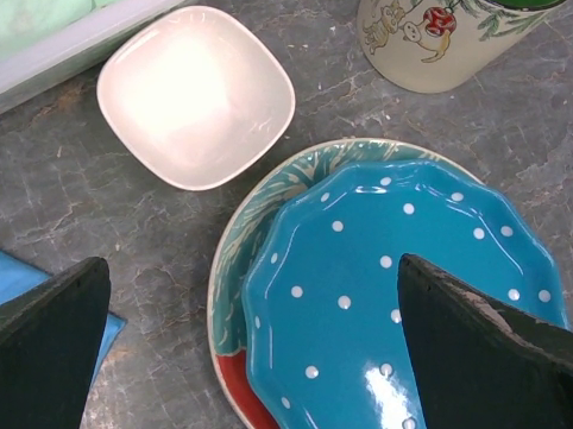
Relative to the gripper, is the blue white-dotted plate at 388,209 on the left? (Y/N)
N
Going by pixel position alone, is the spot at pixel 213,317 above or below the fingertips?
below
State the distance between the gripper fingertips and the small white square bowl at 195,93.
~204 mm
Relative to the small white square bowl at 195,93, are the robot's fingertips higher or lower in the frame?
lower
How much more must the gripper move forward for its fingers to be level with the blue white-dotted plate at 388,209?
~123 mm
